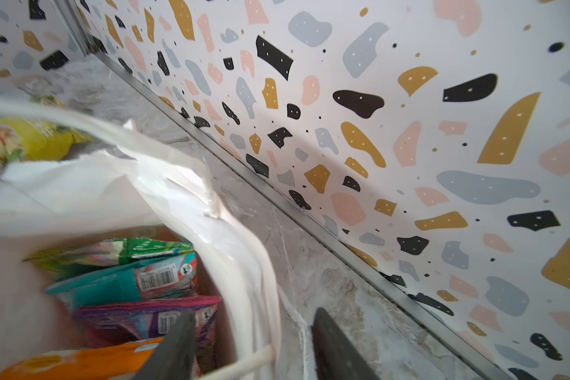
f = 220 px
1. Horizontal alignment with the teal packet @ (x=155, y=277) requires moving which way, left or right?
The teal packet @ (x=155, y=277)? left.
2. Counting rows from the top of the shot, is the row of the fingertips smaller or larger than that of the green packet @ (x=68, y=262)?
The row number is larger for the fingertips.
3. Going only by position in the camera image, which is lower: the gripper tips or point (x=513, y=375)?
Point (x=513, y=375) is lower in the camera image.
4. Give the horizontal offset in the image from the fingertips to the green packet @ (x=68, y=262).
For the green packet @ (x=68, y=262): 16.8 centimetres left.
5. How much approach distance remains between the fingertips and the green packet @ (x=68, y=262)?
Roughly 8.7 centimetres.
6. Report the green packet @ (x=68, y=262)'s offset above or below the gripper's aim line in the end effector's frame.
You'd move 5.0 centimetres down.
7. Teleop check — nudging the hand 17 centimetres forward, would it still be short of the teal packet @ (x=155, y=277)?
No
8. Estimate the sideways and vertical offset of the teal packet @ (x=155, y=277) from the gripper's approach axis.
It's 9.8 centimetres left and 7.5 centimetres down in the gripper's frame.
